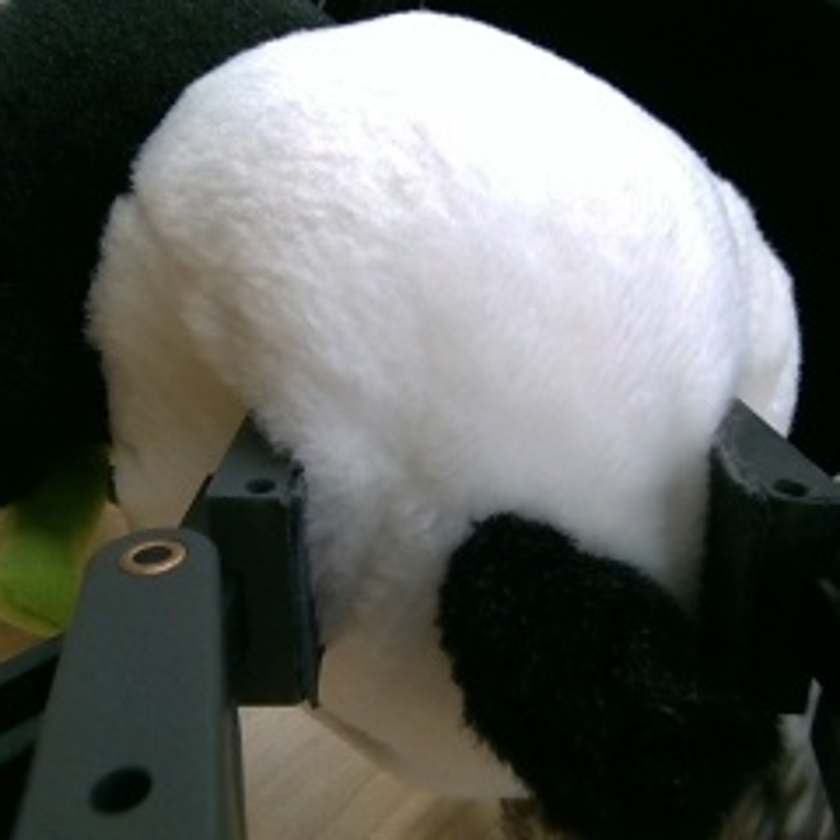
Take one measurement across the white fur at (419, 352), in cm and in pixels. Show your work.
True size ≈ 8.2 cm
Opposite edges: (165, 121), (688, 597)
Size in the image = √((688 − 165)² + (597 − 121)²) = 707 px
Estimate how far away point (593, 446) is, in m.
0.08
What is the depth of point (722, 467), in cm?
8.3
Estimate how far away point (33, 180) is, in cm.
10.1
